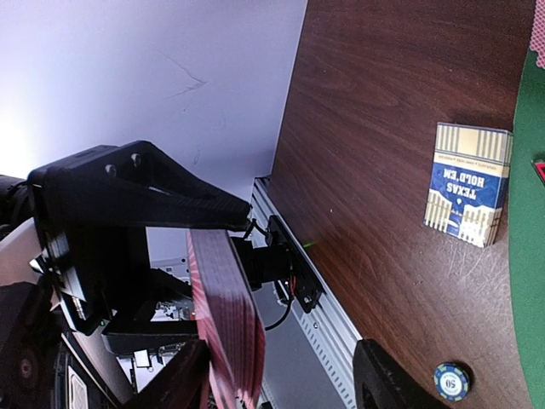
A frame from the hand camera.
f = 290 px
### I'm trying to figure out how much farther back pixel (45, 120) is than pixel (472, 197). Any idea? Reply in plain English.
The extra depth of pixel (45, 120) over pixel (472, 197) is 21.4 centimetres.

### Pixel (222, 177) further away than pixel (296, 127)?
yep

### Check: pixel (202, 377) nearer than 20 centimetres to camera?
yep

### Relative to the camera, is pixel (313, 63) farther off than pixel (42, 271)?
yep

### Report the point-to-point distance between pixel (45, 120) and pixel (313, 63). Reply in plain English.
The distance from pixel (45, 120) to pixel (313, 63) is 49.1 centimetres.

